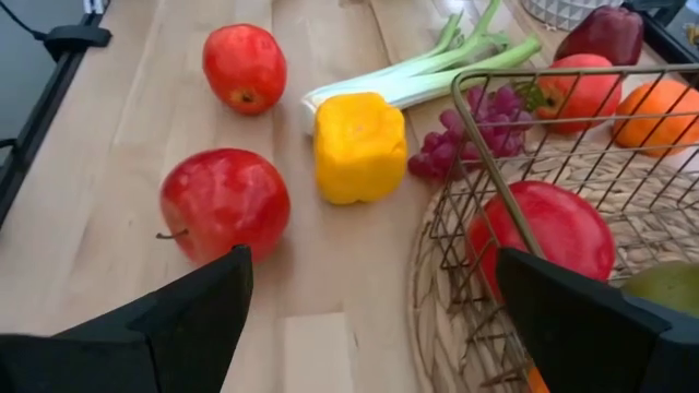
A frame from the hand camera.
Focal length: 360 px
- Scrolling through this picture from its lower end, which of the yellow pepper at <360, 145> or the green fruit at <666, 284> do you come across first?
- the green fruit
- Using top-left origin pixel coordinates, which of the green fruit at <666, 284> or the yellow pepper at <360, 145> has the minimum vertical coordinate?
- the yellow pepper
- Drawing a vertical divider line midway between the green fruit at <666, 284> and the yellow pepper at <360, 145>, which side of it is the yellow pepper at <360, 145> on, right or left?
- left
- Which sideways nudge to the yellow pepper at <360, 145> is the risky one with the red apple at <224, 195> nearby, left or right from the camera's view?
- left
